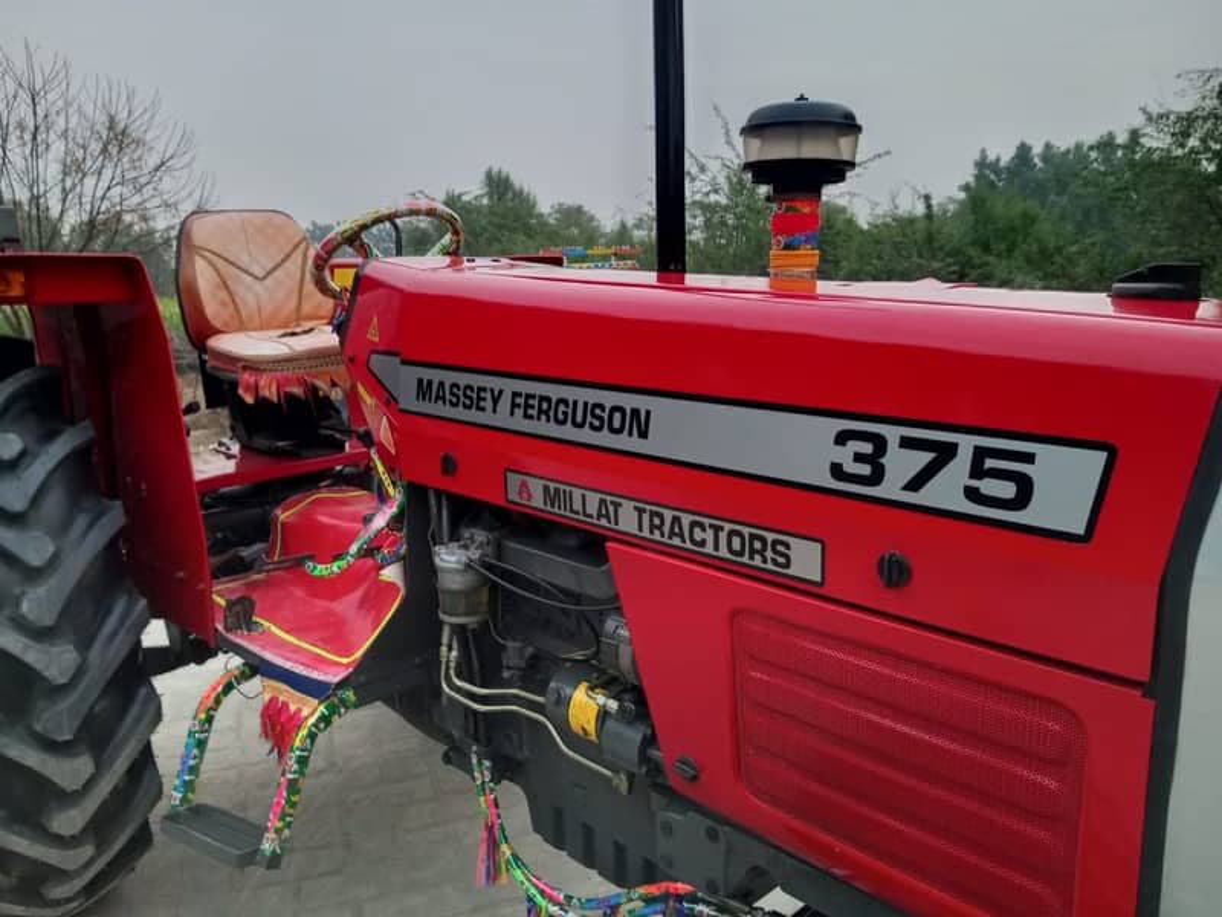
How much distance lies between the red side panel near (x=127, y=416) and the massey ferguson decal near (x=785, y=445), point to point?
~5.4 ft

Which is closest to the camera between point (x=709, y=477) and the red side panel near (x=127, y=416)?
point (x=709, y=477)

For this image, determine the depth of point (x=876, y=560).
~6.4 ft

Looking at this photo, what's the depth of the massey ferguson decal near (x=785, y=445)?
~6.7 ft

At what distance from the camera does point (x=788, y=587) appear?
~6.8 ft

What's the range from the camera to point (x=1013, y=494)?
~6.0 ft

